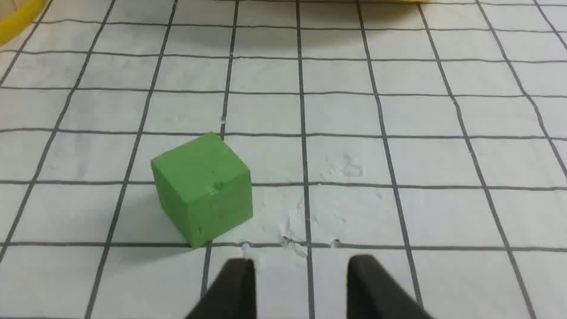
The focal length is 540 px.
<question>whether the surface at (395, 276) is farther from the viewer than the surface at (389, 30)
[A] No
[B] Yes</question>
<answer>A</answer>
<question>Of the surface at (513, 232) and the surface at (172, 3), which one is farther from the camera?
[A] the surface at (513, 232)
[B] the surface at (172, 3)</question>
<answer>B</answer>
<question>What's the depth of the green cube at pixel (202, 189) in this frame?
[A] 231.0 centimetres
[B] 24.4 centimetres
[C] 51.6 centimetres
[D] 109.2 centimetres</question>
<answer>B</answer>
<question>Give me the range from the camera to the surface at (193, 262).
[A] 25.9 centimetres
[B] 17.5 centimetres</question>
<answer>A</answer>
